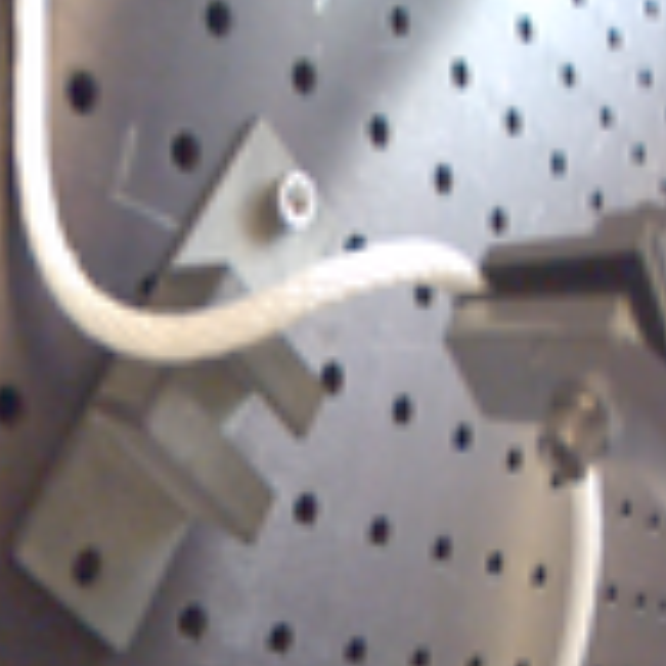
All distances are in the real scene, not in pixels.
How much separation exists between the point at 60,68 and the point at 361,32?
7.9 centimetres

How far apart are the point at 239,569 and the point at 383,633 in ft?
0.161

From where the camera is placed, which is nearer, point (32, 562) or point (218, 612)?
point (32, 562)

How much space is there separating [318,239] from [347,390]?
0.030 meters

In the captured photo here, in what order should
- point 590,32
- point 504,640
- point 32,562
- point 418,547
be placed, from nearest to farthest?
point 32,562, point 418,547, point 504,640, point 590,32

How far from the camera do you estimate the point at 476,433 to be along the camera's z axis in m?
0.217

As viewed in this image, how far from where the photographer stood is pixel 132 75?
5.90 inches

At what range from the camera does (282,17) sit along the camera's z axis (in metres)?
0.172

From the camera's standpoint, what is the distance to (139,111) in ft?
0.497

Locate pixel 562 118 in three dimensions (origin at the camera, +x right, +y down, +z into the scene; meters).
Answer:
(0.076, -0.054, 0.240)

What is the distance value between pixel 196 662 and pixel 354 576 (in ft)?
0.152

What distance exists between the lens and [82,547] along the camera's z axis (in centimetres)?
14.2

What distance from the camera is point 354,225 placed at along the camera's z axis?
0.187 metres

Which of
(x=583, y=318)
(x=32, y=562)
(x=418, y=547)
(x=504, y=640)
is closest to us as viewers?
(x=583, y=318)

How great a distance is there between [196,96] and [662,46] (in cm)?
21.5

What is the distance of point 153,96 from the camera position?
153 millimetres

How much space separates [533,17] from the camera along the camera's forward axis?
0.230 metres

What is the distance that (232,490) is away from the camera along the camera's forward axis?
5.29 inches

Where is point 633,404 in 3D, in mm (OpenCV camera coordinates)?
(40, 7, 96)

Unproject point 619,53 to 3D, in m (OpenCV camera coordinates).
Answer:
(0.108, -0.079, 0.263)

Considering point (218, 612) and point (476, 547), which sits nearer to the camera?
point (218, 612)

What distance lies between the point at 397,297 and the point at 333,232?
0.027 meters

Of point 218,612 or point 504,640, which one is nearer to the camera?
point 218,612
